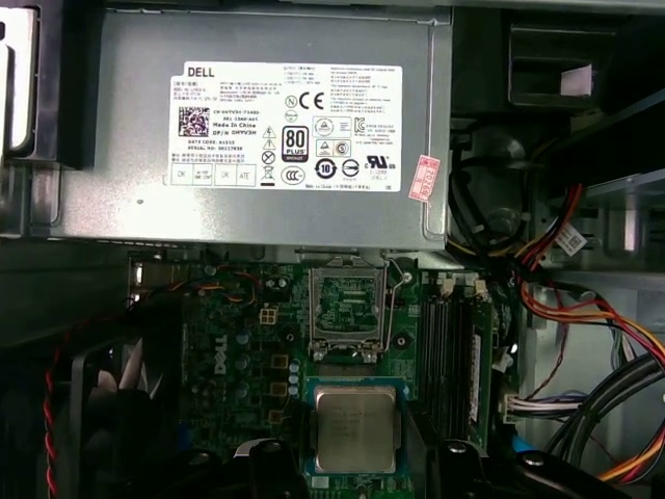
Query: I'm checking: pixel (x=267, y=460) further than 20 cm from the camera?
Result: nope
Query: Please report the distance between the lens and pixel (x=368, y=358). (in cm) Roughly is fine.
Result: 28
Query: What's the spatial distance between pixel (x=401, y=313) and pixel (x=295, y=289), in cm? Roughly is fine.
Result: 7
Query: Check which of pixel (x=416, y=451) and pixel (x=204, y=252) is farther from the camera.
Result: pixel (x=204, y=252)
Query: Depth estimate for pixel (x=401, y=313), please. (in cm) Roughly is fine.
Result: 28
